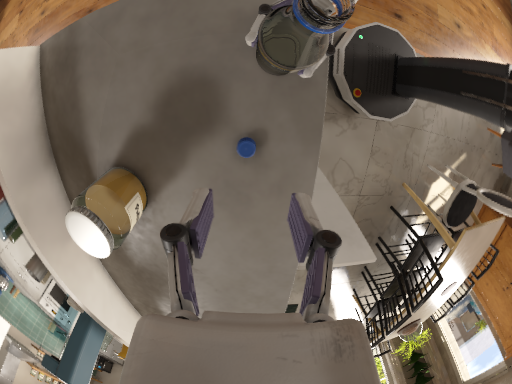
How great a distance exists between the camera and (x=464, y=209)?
38.48 inches

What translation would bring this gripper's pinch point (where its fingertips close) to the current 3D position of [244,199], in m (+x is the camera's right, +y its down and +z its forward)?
(-0.019, -0.001, 0.254)

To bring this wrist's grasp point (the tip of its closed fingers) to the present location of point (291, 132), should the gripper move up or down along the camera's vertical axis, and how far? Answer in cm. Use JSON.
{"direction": "up", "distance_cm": 11.5}

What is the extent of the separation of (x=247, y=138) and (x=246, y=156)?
30 millimetres

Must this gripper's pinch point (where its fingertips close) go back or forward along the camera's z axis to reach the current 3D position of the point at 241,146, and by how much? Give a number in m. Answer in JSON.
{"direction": "forward", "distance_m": 0.183}

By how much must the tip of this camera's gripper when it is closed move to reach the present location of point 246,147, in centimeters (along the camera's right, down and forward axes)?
(-1.2, -8.7, 18.4)

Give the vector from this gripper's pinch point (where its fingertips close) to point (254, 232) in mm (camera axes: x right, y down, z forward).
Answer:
(0, 72, 296)

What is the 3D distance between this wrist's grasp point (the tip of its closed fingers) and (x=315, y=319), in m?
0.08

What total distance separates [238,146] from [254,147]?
0.03 m

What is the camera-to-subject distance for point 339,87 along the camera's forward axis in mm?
926

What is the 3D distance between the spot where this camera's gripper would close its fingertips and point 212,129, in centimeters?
23.1

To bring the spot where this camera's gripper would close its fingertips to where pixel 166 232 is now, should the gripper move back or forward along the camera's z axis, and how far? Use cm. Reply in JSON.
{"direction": "back", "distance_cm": 4.1}

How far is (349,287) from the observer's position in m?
2.13

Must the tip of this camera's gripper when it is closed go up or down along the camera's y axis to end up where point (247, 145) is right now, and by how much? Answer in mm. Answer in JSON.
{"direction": "up", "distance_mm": 90}

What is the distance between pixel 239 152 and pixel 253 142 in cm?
2.8

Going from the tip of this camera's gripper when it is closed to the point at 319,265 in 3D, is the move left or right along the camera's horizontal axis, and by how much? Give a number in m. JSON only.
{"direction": "right", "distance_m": 0.032}

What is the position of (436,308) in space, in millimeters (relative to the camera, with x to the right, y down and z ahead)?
(2010, 1297, 1349)

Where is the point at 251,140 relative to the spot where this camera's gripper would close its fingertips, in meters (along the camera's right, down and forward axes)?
(-0.004, -0.098, 0.185)

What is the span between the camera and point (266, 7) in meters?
0.16

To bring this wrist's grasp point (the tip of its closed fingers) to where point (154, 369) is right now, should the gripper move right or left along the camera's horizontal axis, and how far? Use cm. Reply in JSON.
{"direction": "left", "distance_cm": 2.2}
